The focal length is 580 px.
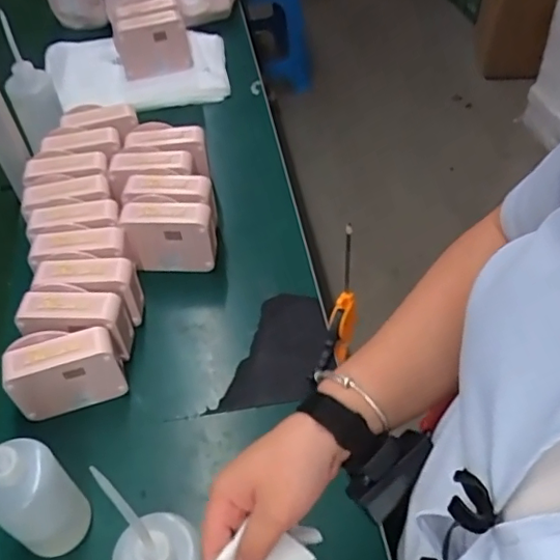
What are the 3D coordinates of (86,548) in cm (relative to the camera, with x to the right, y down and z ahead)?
(-20.4, 28.2, 59.0)

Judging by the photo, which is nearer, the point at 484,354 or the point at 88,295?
the point at 484,354

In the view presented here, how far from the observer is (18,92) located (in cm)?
91.0

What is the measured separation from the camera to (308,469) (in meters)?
0.40

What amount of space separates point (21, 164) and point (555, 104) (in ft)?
5.07

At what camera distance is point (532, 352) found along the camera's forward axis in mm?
274

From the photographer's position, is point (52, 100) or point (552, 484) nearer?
point (552, 484)

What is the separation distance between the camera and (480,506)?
27.2cm

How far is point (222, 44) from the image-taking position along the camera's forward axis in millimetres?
1164

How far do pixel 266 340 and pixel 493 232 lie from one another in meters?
0.37

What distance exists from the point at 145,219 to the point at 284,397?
0.982 ft

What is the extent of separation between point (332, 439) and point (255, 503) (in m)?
0.07

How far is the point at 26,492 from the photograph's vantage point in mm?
498

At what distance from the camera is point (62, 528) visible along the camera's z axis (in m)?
0.55

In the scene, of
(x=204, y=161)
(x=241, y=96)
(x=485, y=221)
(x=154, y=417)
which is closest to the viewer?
(x=485, y=221)

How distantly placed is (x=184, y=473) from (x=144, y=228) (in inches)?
12.84

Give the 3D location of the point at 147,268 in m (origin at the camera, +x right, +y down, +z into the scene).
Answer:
(-0.193, -0.017, 0.839)

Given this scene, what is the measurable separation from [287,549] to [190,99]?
879 millimetres

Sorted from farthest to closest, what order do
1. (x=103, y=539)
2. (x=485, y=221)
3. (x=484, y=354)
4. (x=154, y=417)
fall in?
(x=154, y=417) → (x=103, y=539) → (x=485, y=221) → (x=484, y=354)

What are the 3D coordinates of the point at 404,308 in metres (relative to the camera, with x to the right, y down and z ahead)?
(0.094, 0.022, 0.447)

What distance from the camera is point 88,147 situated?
0.88 metres

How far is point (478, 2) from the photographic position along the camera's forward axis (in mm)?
2194

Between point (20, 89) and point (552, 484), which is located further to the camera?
point (20, 89)
